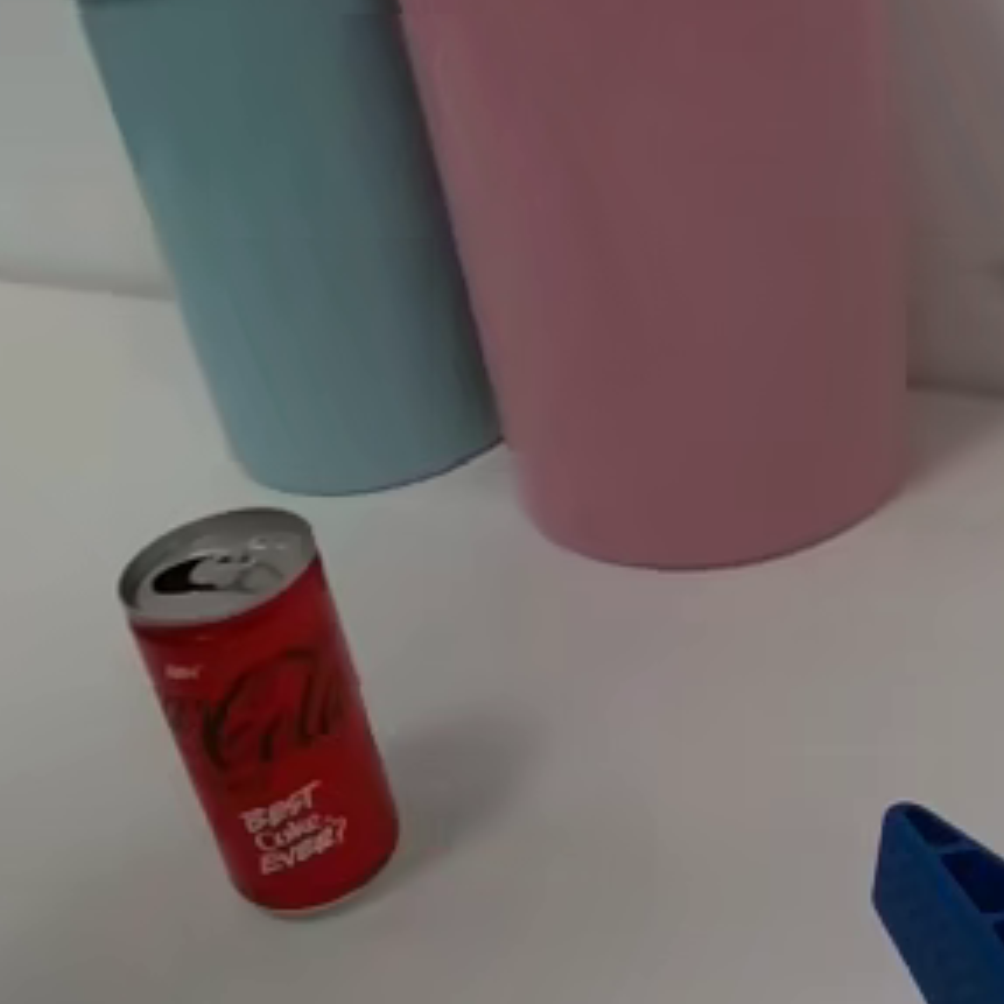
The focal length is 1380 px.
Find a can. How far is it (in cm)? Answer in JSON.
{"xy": [246, 645], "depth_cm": 33.7}
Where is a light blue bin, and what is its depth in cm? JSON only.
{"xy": [271, 117], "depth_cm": 51.5}
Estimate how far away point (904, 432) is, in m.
0.498
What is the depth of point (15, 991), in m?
0.383
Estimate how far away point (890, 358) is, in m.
0.477
